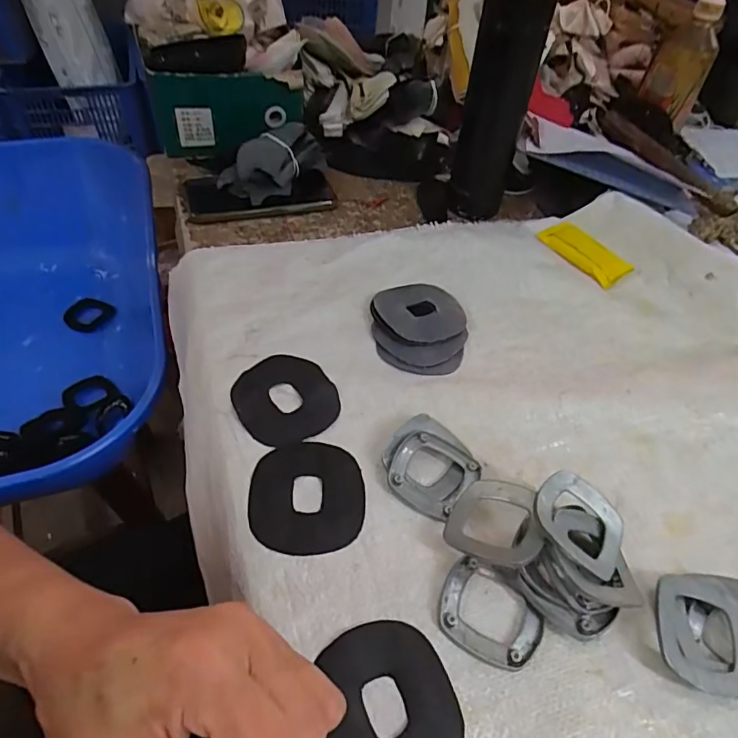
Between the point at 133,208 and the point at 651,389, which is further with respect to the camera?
the point at 133,208

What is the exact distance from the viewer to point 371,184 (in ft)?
2.12

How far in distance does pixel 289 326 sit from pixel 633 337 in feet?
1.06

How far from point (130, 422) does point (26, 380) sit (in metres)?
0.37

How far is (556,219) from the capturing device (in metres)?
0.60

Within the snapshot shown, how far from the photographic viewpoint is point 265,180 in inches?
22.13

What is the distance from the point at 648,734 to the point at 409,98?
0.70 meters

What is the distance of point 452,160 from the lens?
0.62 metres

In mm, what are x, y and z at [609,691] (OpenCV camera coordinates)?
(137, 184, 293)

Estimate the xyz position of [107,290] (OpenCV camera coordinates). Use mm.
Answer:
(-413, -124, 813)

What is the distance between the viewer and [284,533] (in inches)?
13.15

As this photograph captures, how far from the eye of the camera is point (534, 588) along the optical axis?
0.32 meters

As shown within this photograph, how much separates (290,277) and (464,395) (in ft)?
0.66

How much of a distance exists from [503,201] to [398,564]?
0.47 metres

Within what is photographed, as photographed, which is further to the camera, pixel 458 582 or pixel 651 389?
pixel 651 389

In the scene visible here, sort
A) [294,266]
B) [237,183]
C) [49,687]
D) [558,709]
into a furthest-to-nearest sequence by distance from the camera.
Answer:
[237,183]
[294,266]
[558,709]
[49,687]

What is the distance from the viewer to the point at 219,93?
586 millimetres

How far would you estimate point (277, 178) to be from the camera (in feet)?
1.87

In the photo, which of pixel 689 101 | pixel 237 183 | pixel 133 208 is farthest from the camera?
pixel 133 208

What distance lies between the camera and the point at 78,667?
17.8cm

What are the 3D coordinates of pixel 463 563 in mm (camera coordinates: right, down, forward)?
(60, 124, 329)

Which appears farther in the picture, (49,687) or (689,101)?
(689,101)

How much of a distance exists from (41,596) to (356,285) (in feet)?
1.18
